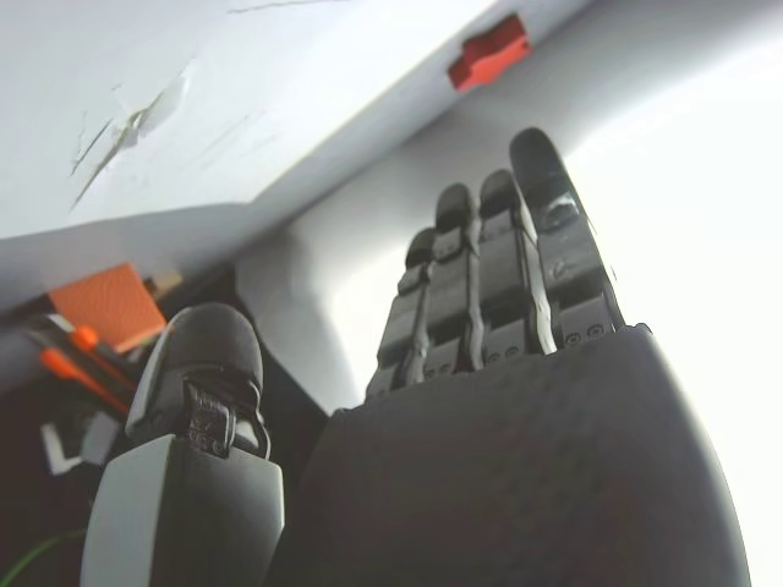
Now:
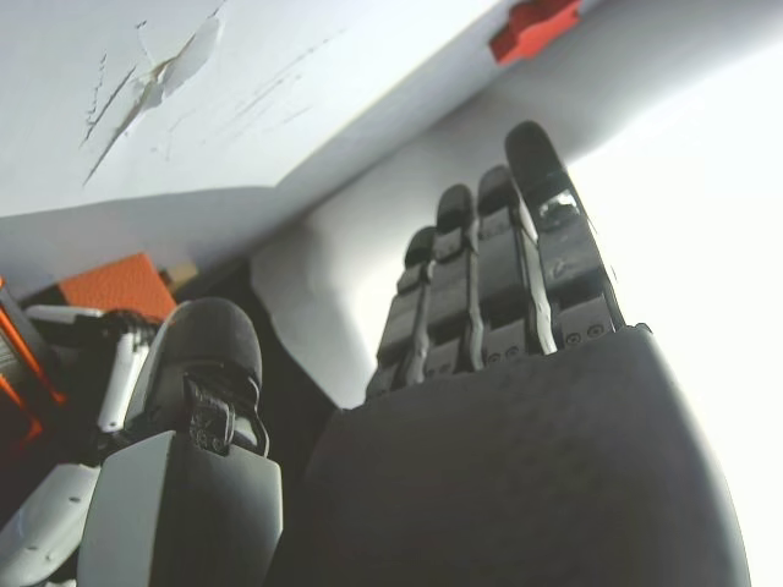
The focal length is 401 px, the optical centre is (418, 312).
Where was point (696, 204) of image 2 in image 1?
[646, 217]
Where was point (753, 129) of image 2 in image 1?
[696, 148]
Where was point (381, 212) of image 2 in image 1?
[358, 221]
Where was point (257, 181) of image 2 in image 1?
[234, 198]
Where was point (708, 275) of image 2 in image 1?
[660, 283]
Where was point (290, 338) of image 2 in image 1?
[274, 341]
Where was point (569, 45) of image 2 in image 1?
[527, 69]
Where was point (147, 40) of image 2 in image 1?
[122, 98]
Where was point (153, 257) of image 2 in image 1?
[138, 267]
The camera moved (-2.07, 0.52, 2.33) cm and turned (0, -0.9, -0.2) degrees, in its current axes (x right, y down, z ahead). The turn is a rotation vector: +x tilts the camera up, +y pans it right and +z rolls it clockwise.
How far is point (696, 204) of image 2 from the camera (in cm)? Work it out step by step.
In image 1: (646, 217)
Lens distortion: small
With the camera's turn undone = (646, 217) rotated by (0, 0.9, 0.2) degrees = (655, 217)
Disparity in x = 655 - 696 = -41 px
Pixels from centre = 655 - 418 = 237 px
Depth = (focal length * move right - pixels from centre * move ahead) / disparity = (401 * (-2.07) - 237 * 2.33) / (-41) = (-830.07 - 552.21) / (-41) = -1382.28 / (-41) = 33.7 cm
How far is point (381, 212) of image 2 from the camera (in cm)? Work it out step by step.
In image 1: (358, 221)
Lens distortion: small
With the camera's turn undone = (358, 221) rotated by (0, 0.9, 0.2) degrees = (365, 221)
Disparity in x = 365 - 381 = -16 px
Pixels from centre = 365 - 418 = -53 px
Depth = (focal length * move right - pixels from centre * move ahead) / disparity = (401 * (-2.07) - (-53) * 2.33) / (-16) = (-830.07 - (-123.49)) / (-16) = -706.58 / (-16) = 44.2 cm
